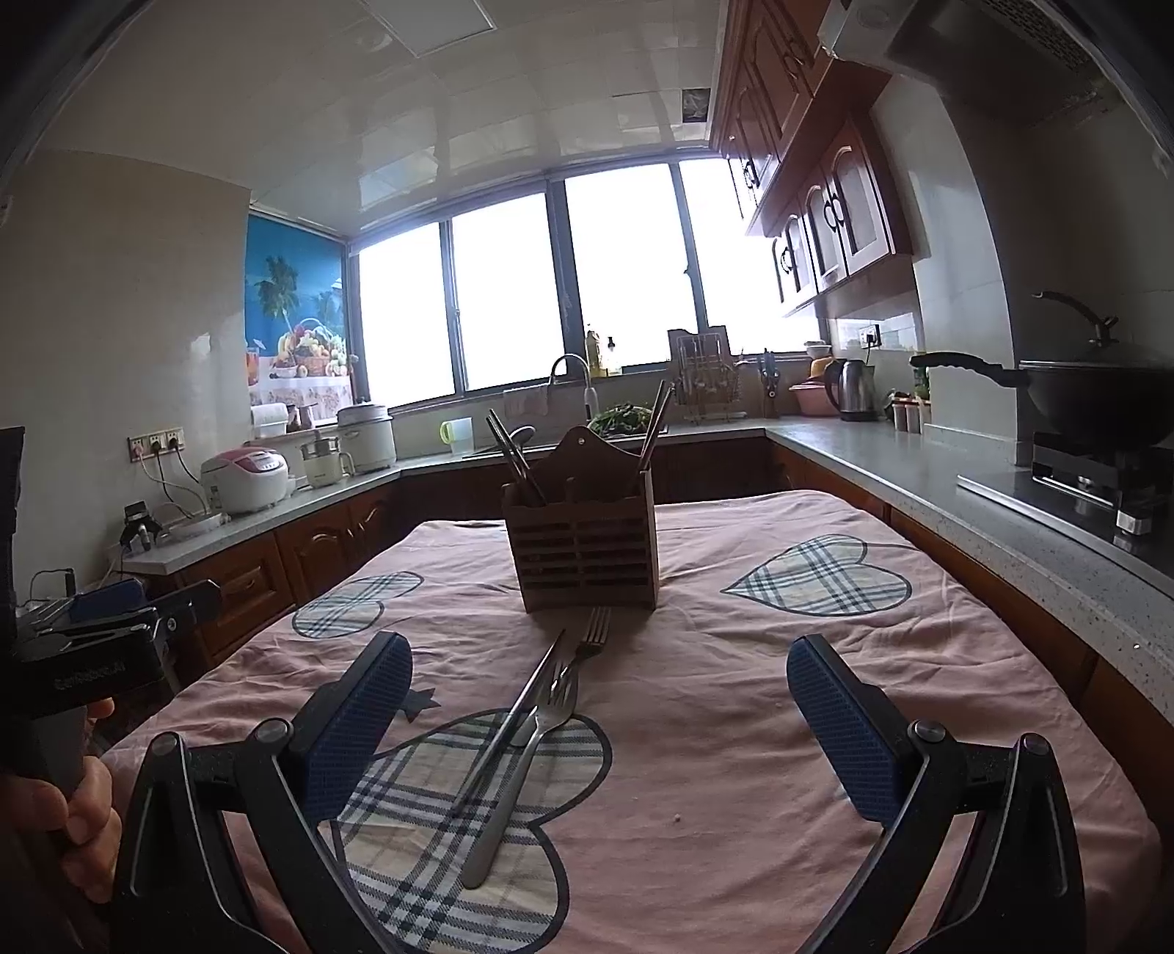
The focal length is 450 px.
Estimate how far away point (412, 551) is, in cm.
72.4
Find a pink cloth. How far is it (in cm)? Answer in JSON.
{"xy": [719, 833], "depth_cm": 17.7}
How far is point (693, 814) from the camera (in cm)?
19.4
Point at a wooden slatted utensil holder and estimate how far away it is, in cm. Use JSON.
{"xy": [585, 548], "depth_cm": 44.4}
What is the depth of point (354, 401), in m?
2.406
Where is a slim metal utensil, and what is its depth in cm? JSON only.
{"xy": [556, 710], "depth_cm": 29.8}
